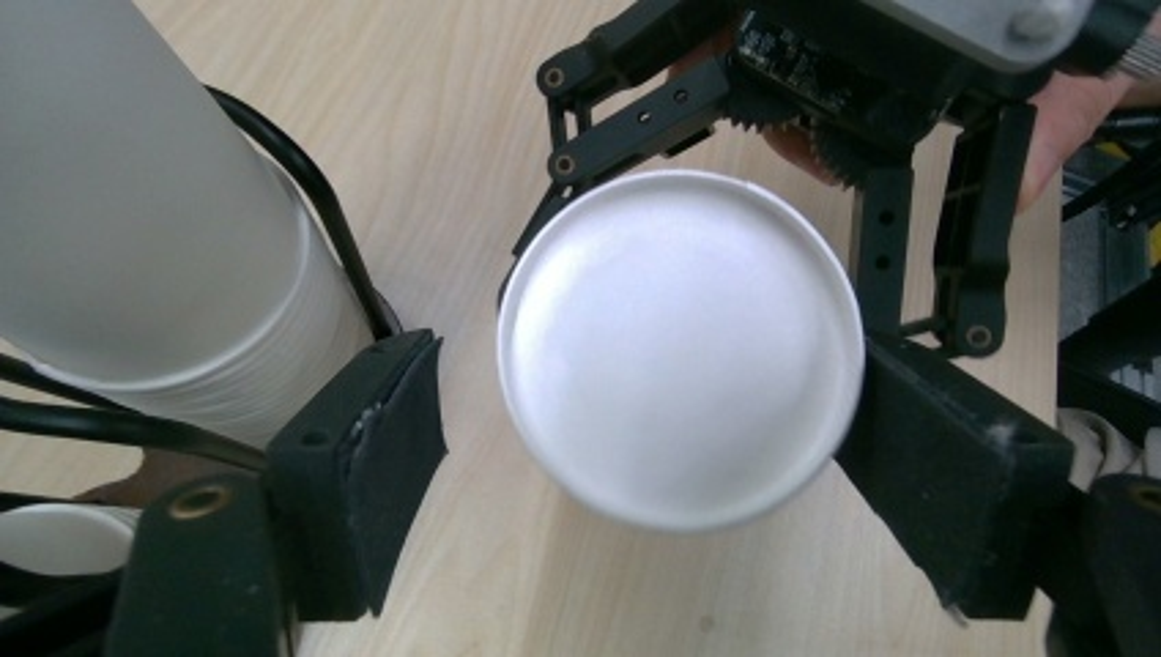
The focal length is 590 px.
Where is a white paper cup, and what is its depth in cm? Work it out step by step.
Location: (680, 349)
Endpoints: (499, 351), (861, 351)
Span in the image = 861 - 499 = 362 px
Actual span ≈ 5.3 cm
Distance from the camera = focal length × actual span / span in the image = 590 × 5.3 / 362 = 8.6 cm
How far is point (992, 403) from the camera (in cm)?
7.3
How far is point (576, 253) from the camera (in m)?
0.090
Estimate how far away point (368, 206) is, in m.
0.289
